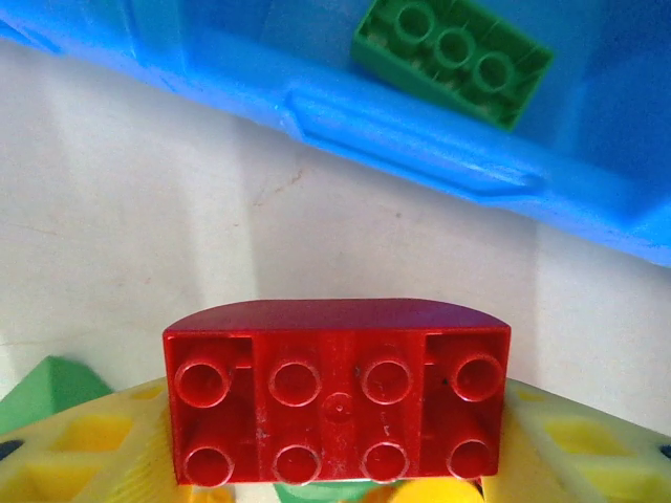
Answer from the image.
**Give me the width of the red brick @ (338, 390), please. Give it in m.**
0.035 m

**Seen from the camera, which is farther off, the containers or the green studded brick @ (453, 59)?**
the green studded brick

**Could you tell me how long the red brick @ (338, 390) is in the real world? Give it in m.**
0.060 m

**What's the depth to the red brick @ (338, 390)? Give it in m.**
0.073 m

